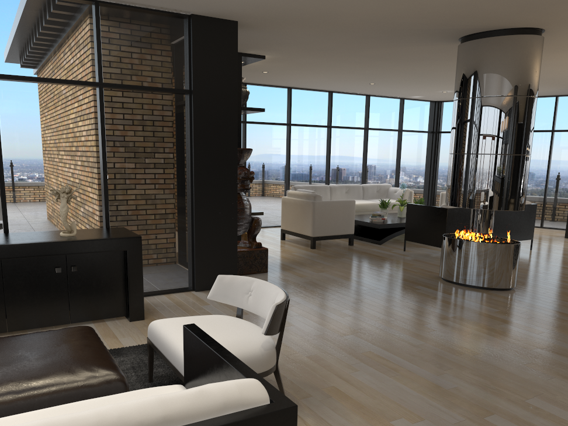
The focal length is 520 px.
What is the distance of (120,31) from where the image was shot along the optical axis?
4.88m

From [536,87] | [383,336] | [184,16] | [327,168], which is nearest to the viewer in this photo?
[383,336]

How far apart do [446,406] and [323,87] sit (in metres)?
8.13

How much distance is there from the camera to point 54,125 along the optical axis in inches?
183

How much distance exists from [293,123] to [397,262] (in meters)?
4.40

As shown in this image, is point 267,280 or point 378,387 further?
point 267,280

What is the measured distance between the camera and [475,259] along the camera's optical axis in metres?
5.75

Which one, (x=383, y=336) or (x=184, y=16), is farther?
(x=184, y=16)

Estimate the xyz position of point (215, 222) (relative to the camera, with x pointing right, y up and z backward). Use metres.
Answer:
(-0.72, -0.10, -5.43)

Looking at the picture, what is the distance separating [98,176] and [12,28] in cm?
137

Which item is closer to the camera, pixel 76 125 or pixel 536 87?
pixel 76 125

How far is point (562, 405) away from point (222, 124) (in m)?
3.88

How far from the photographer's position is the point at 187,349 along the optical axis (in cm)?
204

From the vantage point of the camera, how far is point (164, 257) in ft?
17.3

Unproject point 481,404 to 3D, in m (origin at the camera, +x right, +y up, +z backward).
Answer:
(1.18, -1.14, -3.00)

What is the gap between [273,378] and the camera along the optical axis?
3.29m

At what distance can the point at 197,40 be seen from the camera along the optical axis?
515 centimetres

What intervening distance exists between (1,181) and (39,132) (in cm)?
54

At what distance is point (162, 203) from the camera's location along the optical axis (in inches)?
206

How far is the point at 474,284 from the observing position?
5765 millimetres

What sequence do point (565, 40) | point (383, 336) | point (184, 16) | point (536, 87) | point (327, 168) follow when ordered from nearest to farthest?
point (383, 336) → point (184, 16) → point (536, 87) → point (565, 40) → point (327, 168)

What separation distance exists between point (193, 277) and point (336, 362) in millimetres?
2290

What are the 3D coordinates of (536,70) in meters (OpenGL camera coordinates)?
(2.58, 1.45, -5.45)
